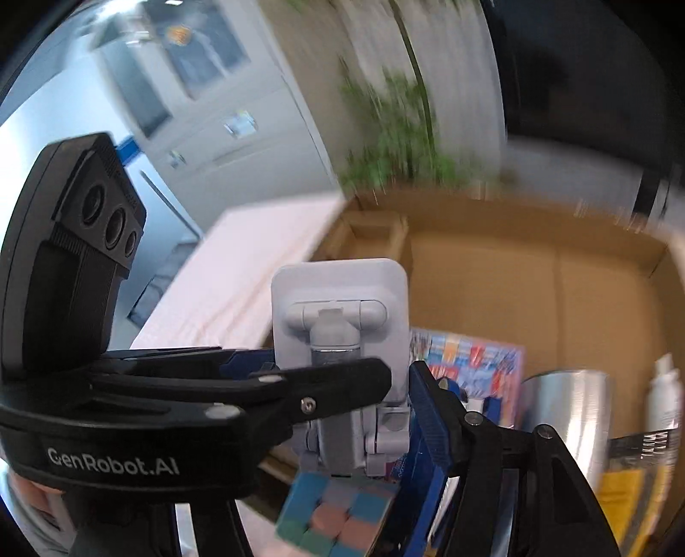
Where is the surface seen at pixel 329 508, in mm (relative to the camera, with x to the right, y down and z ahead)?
(-9, 124, 122)

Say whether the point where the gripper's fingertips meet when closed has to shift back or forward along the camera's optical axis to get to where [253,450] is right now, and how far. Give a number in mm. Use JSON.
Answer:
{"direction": "back", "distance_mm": 76}

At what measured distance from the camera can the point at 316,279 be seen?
0.118 m

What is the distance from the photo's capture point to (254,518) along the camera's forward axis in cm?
20.2

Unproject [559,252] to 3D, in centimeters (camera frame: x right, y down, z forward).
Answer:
(26.9, -6.0, 24.7)

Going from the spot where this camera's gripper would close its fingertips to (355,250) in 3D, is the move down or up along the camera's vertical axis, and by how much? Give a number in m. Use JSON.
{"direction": "up", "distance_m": 0.097}

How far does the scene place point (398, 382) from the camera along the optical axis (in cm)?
12.1

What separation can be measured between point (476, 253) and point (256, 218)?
0.471 m

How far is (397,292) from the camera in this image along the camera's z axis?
0.120m

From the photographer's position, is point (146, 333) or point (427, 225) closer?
point (427, 225)

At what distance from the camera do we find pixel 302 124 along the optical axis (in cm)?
53.5

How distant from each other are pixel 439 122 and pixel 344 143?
1.241 ft

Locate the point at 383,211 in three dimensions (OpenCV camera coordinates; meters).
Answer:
(0.049, -0.112, 0.320)

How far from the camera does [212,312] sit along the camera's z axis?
0.423m

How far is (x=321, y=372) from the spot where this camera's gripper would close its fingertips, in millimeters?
39

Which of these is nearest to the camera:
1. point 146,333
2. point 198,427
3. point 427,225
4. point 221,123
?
point 198,427

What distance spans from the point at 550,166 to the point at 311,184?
0.825 meters

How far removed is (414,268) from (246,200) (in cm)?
73.3

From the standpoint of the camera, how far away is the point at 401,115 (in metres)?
0.674

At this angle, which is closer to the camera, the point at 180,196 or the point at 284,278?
the point at 284,278

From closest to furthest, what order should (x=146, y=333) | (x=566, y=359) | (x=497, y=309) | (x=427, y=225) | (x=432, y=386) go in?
(x=432, y=386) < (x=566, y=359) < (x=497, y=309) < (x=427, y=225) < (x=146, y=333)

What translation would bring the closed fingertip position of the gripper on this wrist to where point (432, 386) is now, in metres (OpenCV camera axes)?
(0.035, -0.001, -0.027)

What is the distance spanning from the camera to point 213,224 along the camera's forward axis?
103.6cm

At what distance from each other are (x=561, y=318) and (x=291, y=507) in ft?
0.998

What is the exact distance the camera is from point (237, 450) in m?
0.049

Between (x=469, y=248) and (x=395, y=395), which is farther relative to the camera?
(x=469, y=248)

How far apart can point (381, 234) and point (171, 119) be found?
34.22 inches
